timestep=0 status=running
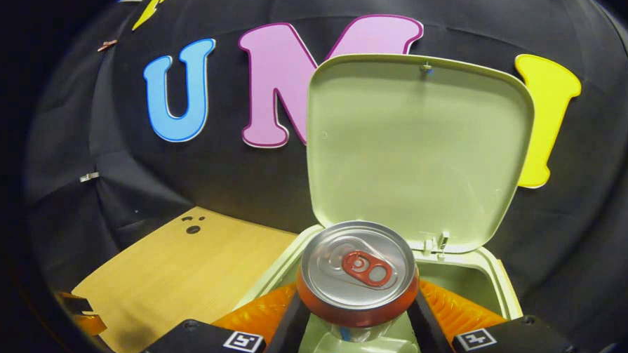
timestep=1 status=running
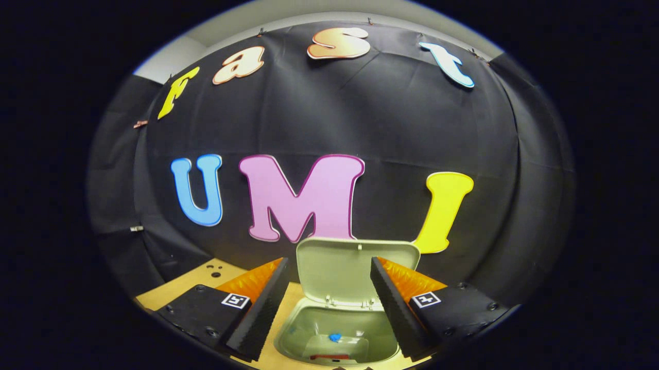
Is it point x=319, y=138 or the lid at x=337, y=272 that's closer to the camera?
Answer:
lid at x=337, y=272
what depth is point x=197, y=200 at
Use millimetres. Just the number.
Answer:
497
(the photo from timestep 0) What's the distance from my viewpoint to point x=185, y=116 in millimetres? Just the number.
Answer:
524
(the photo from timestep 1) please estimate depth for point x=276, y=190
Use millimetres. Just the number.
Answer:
442
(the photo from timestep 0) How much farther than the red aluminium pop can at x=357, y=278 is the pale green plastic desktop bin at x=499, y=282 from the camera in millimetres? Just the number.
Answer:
27
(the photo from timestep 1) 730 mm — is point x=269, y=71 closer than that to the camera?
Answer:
yes
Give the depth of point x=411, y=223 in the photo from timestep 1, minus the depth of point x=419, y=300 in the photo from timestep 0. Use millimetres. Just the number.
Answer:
312
